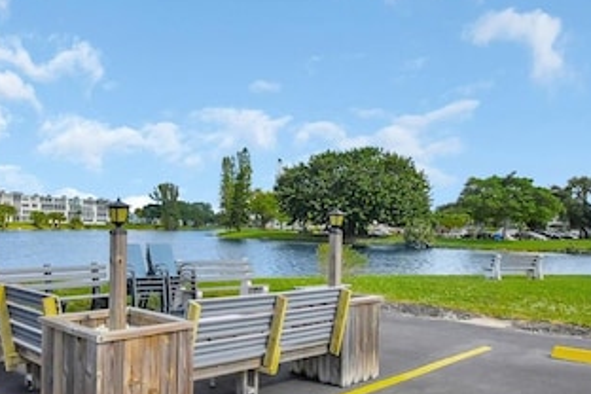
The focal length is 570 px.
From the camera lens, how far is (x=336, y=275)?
249 inches

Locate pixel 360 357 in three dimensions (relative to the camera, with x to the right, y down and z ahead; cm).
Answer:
(67, 173, 640)

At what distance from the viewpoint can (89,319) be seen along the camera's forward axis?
189 inches

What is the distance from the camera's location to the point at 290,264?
32423 millimetres

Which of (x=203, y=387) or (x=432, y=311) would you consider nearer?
(x=203, y=387)

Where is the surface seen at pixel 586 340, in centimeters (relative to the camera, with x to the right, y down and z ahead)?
(419, 213, 941)

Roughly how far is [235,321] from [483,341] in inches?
199

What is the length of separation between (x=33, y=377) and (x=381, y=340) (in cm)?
501

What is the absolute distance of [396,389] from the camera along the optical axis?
6.17m

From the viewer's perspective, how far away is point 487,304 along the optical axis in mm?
13503

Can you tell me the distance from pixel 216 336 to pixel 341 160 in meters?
61.7

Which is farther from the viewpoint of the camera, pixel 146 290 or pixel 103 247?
pixel 103 247

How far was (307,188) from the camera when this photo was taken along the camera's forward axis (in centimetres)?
6327

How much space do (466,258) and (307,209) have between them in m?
23.3

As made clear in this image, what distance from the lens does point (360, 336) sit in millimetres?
6395

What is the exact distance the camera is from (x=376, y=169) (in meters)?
63.7

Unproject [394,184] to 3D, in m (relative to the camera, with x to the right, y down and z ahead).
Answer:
(9.60, -1.16, 60.78)

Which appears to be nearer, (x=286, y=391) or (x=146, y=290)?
(x=286, y=391)

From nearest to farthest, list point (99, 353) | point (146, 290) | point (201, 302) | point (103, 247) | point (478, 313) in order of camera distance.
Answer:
point (99, 353) → point (201, 302) → point (146, 290) → point (478, 313) → point (103, 247)

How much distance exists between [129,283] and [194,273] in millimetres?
1181

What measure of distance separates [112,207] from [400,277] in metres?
17.8

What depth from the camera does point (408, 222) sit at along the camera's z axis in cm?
6112

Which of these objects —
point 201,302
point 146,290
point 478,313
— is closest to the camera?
point 201,302
